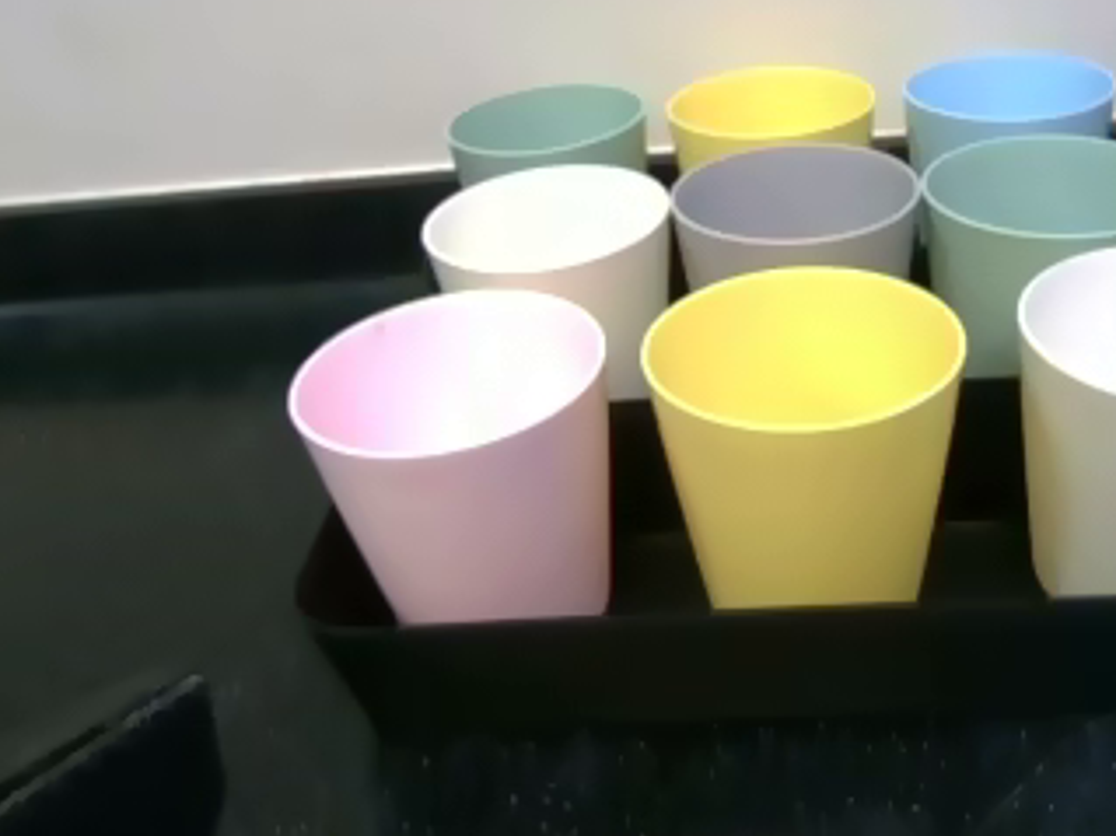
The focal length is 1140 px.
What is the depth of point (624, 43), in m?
0.459
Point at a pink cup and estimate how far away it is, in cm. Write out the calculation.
Pixel: (446, 404)
Edge pixels: (442, 296), (456, 621)
Size in pixels = √((456 − 442)² + (621 − 296)²) = 325 px
Physical size ≈ 8.2 cm
Depth = focal length × physical size ÷ size in pixels = 1140 × 8.2 ÷ 325 = 28.8 cm
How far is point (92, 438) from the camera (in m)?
0.428
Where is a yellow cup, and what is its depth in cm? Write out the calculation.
Pixel: (802, 358)
Edge pixels: (801, 267), (814, 603)
Size in pixels = √((814 − 801)² + (603 − 267)²) = 336 px
Physical size ≈ 8.7 cm
Depth = focal length × physical size ÷ size in pixels = 1140 × 8.7 ÷ 336 = 29.5 cm
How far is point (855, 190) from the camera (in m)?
0.364
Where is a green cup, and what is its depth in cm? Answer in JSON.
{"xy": [1037, 197], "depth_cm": 35.8}
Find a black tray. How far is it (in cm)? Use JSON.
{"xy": [988, 652], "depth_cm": 27.0}
